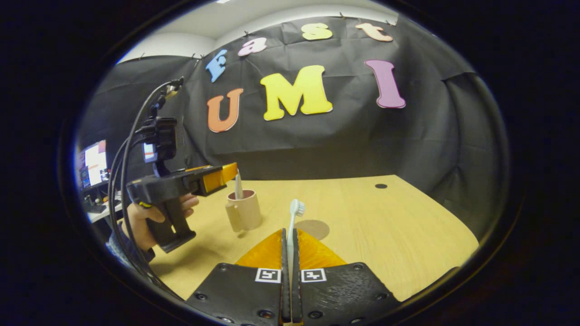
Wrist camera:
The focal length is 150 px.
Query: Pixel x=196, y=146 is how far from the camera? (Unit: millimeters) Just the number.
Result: 909
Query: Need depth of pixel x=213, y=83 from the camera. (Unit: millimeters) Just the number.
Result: 823
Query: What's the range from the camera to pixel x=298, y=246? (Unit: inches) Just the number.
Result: 4.2
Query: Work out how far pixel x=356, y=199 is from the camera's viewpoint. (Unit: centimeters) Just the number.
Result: 45.1
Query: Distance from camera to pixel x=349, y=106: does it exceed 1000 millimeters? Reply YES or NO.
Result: NO
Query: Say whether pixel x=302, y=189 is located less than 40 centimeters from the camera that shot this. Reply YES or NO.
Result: NO
